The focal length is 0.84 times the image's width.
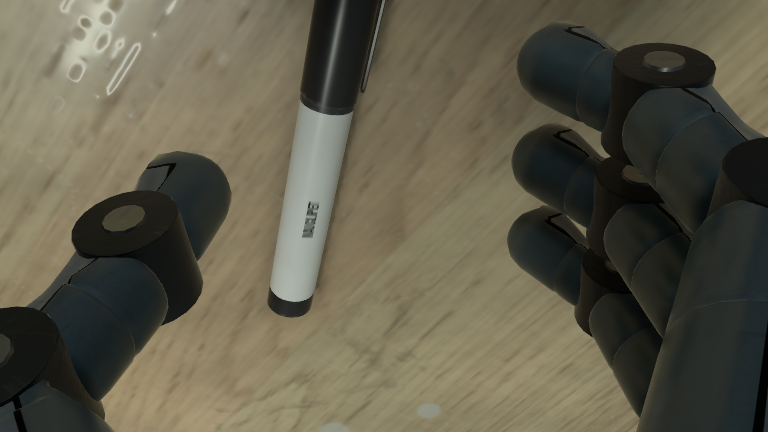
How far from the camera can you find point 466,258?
10.05 inches

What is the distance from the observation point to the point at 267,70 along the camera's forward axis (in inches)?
8.10

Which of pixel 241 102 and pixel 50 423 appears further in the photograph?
pixel 241 102

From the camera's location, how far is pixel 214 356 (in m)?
0.278

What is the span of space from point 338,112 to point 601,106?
113 mm

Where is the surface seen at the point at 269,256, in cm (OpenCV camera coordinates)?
(-4.4, 1.5, 24.9)

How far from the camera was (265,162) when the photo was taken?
225 millimetres

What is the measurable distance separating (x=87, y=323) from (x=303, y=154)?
124 mm

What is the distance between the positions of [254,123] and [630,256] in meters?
0.149

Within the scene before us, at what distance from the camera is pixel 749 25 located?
0.207m

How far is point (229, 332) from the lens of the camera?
0.887 feet

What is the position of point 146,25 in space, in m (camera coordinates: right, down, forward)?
(-0.071, -0.057, 0.195)

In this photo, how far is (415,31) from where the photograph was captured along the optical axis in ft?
0.661

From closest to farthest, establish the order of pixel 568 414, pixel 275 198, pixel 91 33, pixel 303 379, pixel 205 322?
pixel 91 33 < pixel 275 198 < pixel 205 322 < pixel 303 379 < pixel 568 414

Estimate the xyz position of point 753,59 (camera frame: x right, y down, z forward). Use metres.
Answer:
(0.122, -0.051, 0.214)

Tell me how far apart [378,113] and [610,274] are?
0.393 ft

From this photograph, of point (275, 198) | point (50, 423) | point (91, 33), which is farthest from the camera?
point (275, 198)

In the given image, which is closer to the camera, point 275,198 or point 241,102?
point 241,102

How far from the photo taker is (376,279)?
0.848 feet

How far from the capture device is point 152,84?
0.206 meters

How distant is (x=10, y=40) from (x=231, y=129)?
69 millimetres

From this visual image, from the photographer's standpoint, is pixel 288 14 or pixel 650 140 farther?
pixel 288 14

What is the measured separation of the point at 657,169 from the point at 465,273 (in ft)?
0.589
